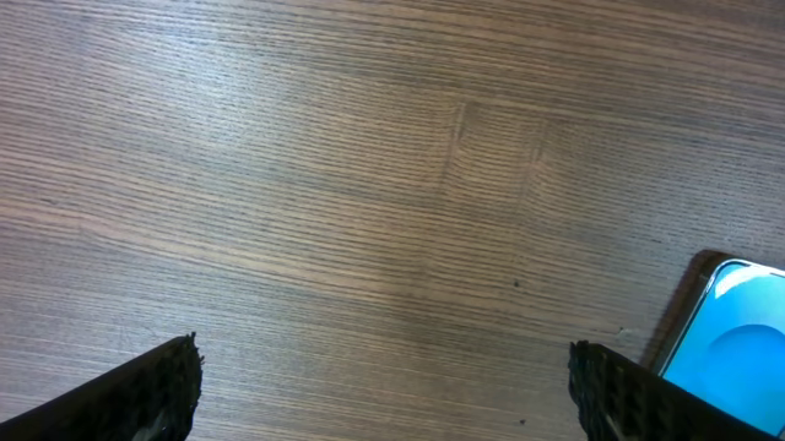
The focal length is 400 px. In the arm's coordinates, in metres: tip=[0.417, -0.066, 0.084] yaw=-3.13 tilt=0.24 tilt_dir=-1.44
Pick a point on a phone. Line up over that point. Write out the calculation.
Phone: pixel (724, 354)
Spot straight below the gripper: (397, 249)
Gap right in the image ≈ 0.157 m
Gap up in the image ≈ -0.049 m
Image right, in the arm's axes = (cos(yaw), sin(yaw)) = (cos(-3.13), sin(-3.13)) = (-1.000, -0.012)
Image up, in the arm's axes = (-sin(yaw), cos(yaw)) = (0.012, -1.000)
Move = gap right · image right + gap up · image up = 0.157 · (-1.000, -0.012) + (-0.049) · (0.012, -1.000) = (-0.158, 0.047) m
Target = tip + move = (0.417, -0.066) + (-0.158, 0.047) = (0.259, -0.019) m
Length of the move = √((-0.158)² + 0.047²) = 0.165 m
Lined up before moving (within 0.02 m)? 0.165 ≥ 0.02, so no
